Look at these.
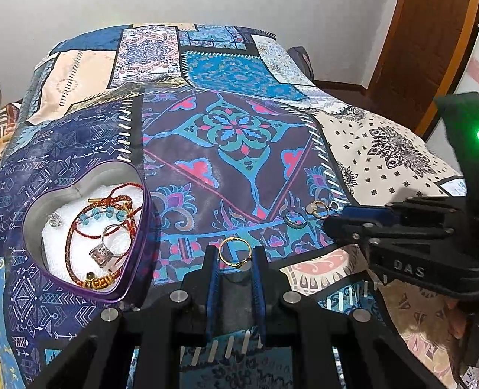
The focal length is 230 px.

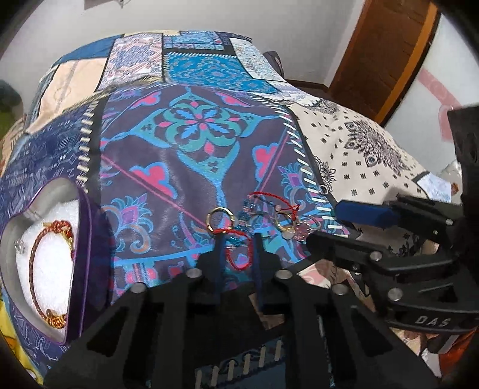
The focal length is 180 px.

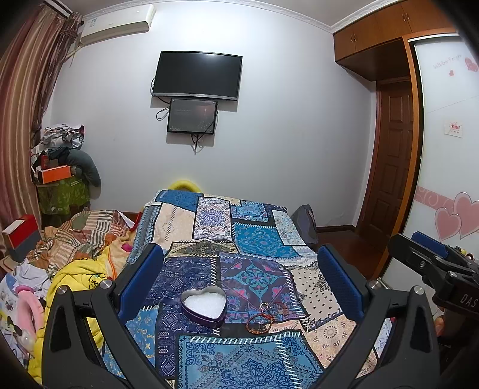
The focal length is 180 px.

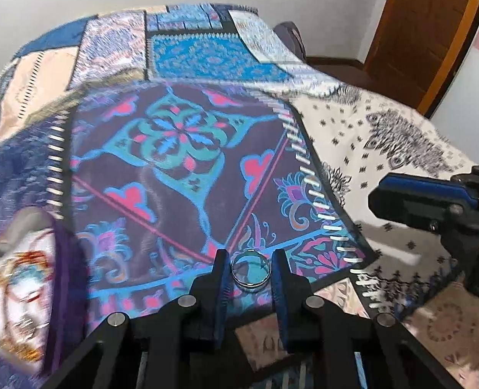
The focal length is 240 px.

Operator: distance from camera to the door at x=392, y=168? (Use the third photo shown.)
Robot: Its depth is about 149.0 centimeters.
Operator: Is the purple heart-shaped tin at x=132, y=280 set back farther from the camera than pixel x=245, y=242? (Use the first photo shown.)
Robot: Nope.
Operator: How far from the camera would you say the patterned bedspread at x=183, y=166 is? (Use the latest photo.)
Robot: It's about 15.6 centimeters away.
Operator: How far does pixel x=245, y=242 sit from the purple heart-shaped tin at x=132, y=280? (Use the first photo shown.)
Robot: They're about 8.7 centimeters apart.
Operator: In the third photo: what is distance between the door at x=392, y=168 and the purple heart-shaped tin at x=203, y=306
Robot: About 215.9 centimeters, straight-line.
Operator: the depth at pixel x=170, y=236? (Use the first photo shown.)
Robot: Approximately 15.7 centimeters.
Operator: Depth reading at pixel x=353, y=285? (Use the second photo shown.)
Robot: Maybe 11.2 centimeters.
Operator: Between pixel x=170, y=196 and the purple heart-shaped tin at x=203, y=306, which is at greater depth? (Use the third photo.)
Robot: Pixel x=170, y=196 is farther.
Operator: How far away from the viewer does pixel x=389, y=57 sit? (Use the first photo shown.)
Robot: The depth is 138.2 centimeters.
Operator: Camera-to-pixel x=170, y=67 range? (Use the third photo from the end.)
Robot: Estimated at 36.3 centimeters.
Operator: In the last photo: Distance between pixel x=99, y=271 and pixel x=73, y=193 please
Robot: Straight line: 6.3 centimeters.
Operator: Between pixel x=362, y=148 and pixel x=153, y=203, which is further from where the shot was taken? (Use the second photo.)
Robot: Pixel x=362, y=148 is further.
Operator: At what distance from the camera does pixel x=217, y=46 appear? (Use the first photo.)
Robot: Depth: 53.5 centimeters.
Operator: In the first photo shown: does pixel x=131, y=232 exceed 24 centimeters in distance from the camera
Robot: Nope.
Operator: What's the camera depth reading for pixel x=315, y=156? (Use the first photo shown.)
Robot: The camera is 23.1 centimeters from pixel x=315, y=156.
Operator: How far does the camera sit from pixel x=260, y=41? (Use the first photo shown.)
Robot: Estimated at 59.6 centimeters.
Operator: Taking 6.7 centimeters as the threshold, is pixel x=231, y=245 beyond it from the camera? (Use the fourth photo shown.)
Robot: Yep.
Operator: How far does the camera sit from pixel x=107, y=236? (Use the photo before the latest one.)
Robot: 79.0 centimeters, roughly.
